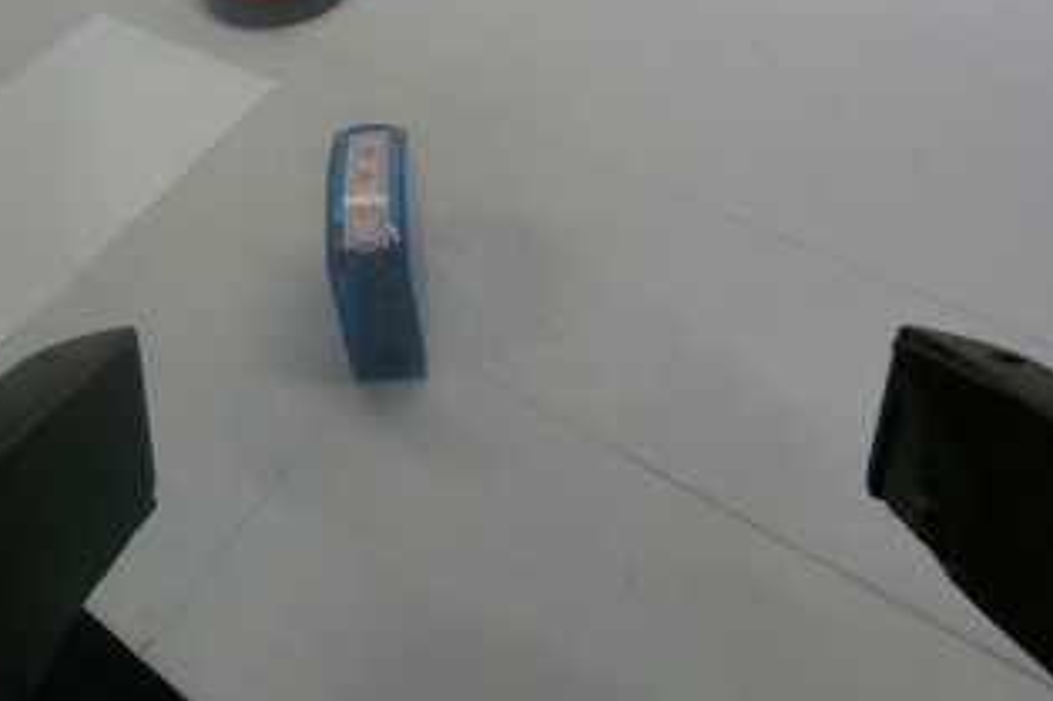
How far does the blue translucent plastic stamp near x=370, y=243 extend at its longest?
Roughly 6.8 centimeters

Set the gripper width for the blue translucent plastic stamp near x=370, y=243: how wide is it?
Roughly 1.9 centimeters

